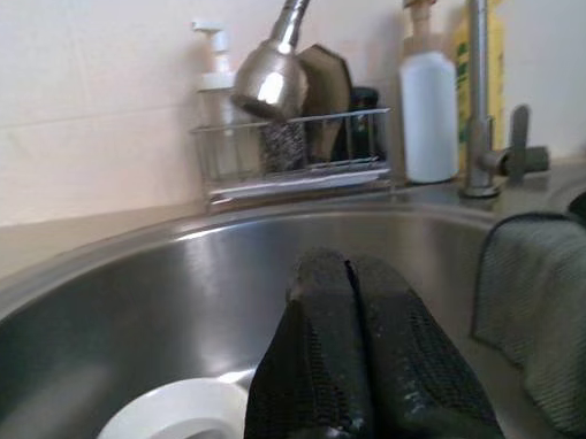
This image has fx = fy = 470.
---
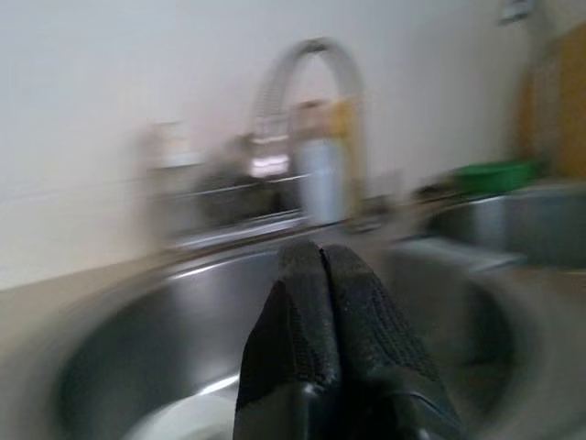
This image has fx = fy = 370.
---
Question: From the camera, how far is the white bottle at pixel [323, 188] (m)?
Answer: 0.534 metres.

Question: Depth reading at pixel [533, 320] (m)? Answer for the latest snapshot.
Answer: 0.233 metres.

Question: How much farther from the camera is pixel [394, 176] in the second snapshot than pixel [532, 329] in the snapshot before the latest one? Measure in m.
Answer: 0.383 metres.

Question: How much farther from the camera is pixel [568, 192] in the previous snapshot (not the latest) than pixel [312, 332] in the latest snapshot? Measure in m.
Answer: 0.358 metres.

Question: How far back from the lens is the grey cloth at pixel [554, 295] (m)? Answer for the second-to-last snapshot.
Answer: 0.264 metres.

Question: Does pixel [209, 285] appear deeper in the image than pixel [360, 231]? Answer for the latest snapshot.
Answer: No.

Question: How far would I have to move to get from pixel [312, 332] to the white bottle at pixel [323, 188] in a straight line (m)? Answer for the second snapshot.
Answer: 0.479 metres.

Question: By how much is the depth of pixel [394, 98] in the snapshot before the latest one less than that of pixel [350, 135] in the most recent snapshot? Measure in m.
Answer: 0.073 metres.

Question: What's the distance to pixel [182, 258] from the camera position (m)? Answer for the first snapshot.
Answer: 0.418 metres.

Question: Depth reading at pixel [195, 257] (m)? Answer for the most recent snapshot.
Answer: 0.461 metres.

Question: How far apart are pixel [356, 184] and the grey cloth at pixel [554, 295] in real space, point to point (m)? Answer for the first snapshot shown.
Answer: 0.236 metres.

